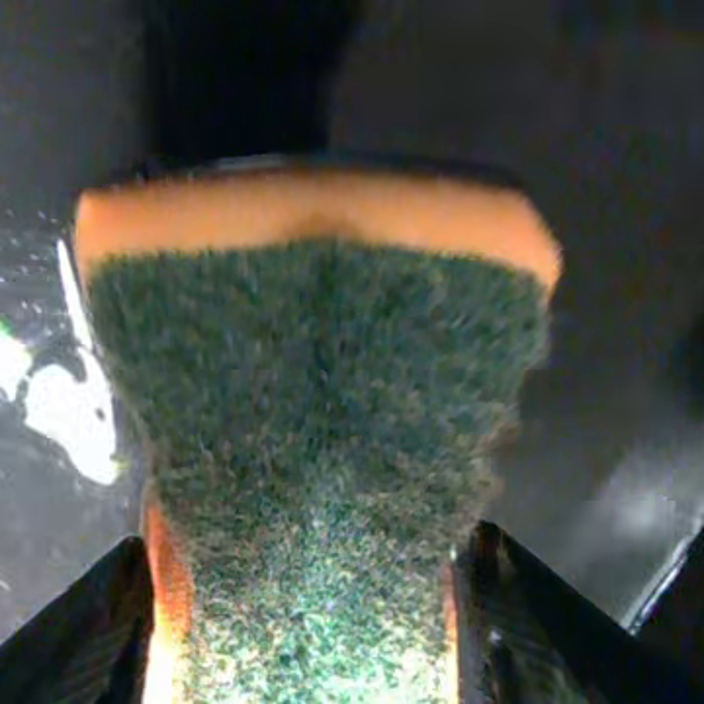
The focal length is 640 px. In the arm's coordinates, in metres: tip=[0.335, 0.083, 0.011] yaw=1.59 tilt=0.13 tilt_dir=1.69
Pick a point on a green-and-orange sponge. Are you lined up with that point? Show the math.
Green-and-orange sponge: pixel (317, 392)
Where the gripper would land: (290, 582)
Offset right in the picture ≈ 0.002 m
Offset up in the picture ≈ 0.037 m
Picture right, in the arm's axes = (cos(yaw), sin(yaw)) = (cos(1.59), sin(1.59)) = (-0.019, 1.000)
Picture up, in the arm's axes = (-sin(yaw), cos(yaw)) = (-1.000, -0.019)
Move = offset right · picture right + offset up · picture up = 0.002 · (-0.019, 1.000) + 0.037 · (-1.000, -0.019) = (-0.037, 0.001) m
New position = tip + move = (0.335, 0.083) + (-0.037, 0.001) = (0.298, 0.084) m
Length of the move = √((-0.037)² + 0.001²) = 0.037 m
Lined up (within 0.02 m)? 0.037 ≥ 0.02, so no
